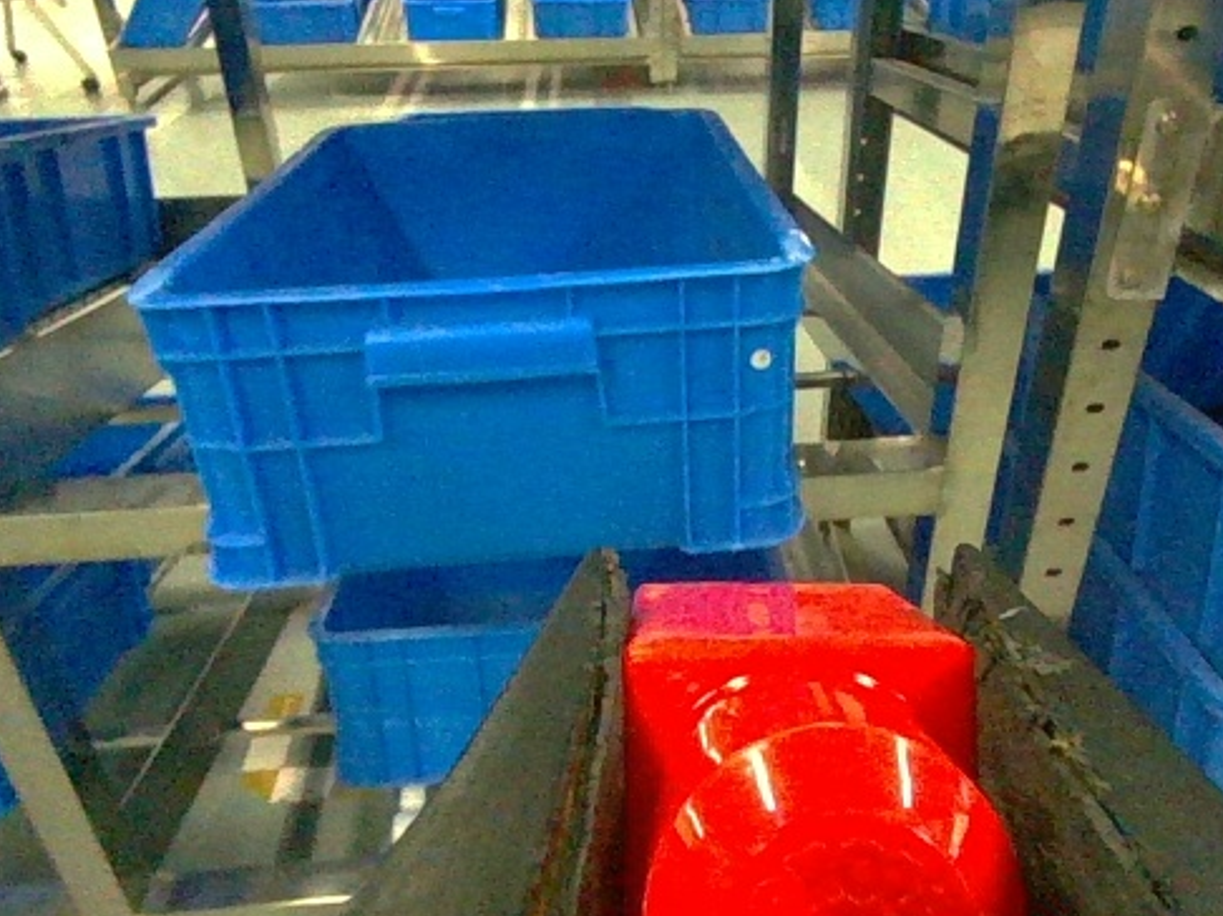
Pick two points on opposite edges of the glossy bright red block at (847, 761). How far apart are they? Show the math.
Actual size ≈ 2.7 cm
Opposite edges: (627, 761), (972, 761)
Size in the image = 972 - 627 = 345 px
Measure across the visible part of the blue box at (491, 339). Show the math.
Actual size ≈ 30.3 cm
Opposite edges: (165, 365), (799, 315)
Size in the image = √((799 - 165)² + (365 - 315)²) = 636 px
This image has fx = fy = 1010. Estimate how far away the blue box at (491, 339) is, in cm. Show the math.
Depth = focal length × actual size / size in the image = 1010 × 30.3 / 636 = 48.1 cm
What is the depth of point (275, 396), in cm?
48.4
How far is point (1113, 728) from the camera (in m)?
0.07
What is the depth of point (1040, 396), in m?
0.70
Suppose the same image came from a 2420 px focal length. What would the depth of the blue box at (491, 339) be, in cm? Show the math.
Depth = focal length × actual size / size in the image = 2420 × 30.3 / 636 = 115.3 cm
